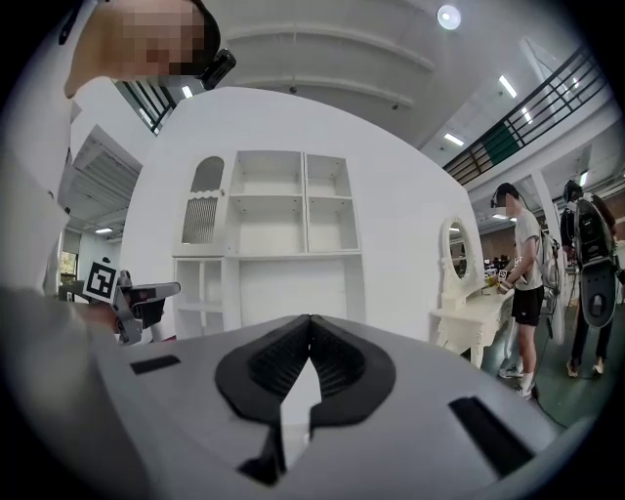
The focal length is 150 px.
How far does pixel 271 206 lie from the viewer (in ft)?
2.80

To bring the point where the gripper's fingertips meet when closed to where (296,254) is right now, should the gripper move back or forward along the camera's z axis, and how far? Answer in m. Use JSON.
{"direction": "forward", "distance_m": 0.587}

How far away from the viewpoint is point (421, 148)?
12.054 feet

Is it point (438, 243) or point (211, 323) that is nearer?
point (211, 323)

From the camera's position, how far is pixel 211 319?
782mm

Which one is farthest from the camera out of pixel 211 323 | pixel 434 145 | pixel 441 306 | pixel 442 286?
pixel 434 145

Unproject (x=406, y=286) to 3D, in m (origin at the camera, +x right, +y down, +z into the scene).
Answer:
(0.728, 0.317, 1.012)

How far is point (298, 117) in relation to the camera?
1.16 m

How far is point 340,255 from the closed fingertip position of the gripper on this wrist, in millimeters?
667

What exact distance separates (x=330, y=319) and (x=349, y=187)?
86.1cm

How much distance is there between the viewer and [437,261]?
1.10 meters

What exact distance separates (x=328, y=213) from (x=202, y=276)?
0.94 metres

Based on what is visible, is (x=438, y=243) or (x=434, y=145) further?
(x=434, y=145)

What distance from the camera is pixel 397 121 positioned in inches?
130.13

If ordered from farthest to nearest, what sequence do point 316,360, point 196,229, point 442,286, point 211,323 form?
point 442,286, point 211,323, point 196,229, point 316,360

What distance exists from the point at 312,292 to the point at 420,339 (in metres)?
1.03

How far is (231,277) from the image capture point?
700mm

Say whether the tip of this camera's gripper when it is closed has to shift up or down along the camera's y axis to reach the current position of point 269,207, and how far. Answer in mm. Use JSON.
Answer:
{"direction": "up", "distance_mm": 285}

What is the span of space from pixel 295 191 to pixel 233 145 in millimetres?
707

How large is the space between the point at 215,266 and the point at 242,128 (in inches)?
47.60

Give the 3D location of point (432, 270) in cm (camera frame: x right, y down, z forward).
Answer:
(104.0, 22.0, 107.4)

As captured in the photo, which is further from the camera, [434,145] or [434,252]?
[434,145]

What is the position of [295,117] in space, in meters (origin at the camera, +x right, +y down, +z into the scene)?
(-0.168, -1.239, 1.159)

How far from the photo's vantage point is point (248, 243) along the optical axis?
0.88 metres

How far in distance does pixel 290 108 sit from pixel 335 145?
2.215ft

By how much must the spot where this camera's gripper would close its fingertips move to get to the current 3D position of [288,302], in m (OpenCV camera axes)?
(-0.145, 0.303, 0.782)

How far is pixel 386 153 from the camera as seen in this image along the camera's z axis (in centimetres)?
123.1
